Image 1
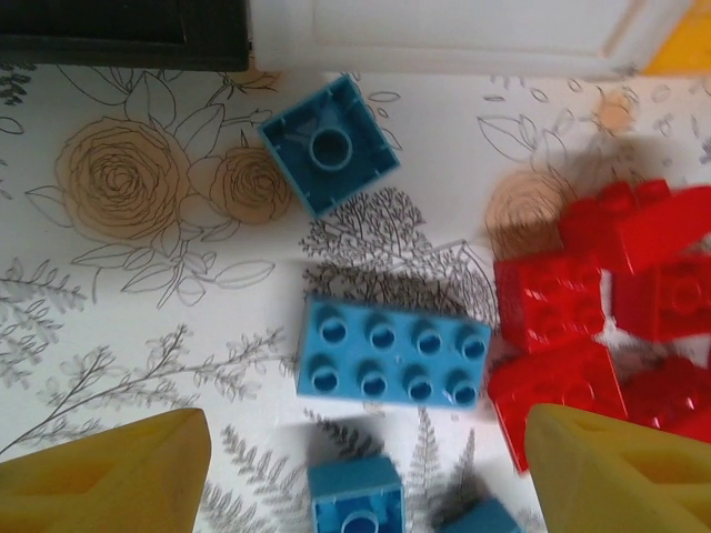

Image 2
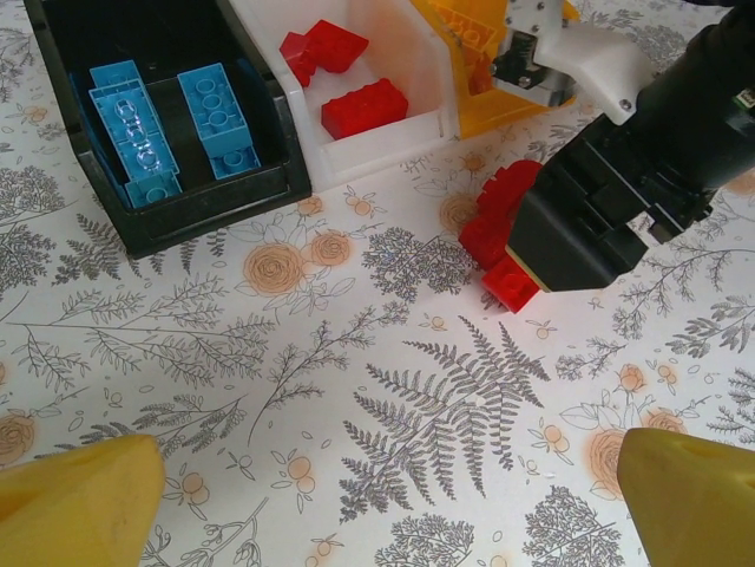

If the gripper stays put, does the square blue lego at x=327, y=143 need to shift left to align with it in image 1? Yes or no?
no

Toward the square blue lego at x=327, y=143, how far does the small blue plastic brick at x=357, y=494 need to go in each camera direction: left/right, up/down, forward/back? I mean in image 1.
9 mm left; 114 mm up; 8 mm back

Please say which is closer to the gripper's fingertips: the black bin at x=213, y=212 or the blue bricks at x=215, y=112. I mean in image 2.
the black bin

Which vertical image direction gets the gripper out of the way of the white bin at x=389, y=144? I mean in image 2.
down

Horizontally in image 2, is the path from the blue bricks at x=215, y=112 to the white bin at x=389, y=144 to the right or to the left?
right

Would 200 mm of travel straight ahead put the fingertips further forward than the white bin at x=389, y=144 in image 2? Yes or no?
no

